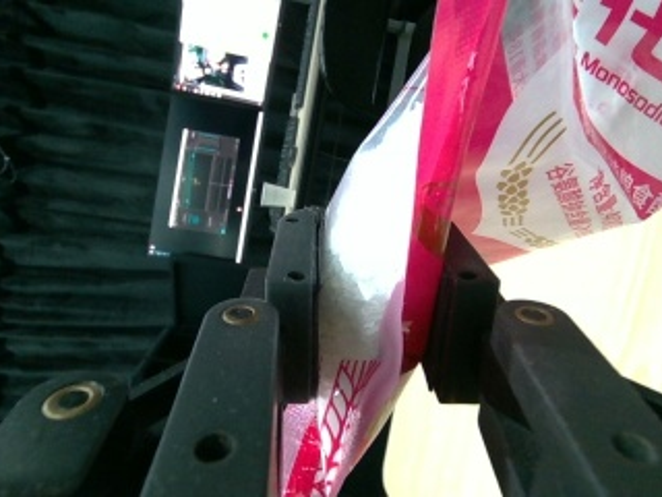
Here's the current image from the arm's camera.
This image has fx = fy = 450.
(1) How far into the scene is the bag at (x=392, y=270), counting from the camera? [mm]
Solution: 83 mm or so.
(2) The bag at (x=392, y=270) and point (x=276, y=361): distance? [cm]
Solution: It's about 2.9 cm.
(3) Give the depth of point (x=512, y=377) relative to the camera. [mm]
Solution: That's 68 mm.
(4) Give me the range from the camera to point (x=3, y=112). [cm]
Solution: It's 181.7 cm away.
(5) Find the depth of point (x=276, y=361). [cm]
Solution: About 6.5 cm from the camera.
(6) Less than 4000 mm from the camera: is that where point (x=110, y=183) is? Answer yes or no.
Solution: yes
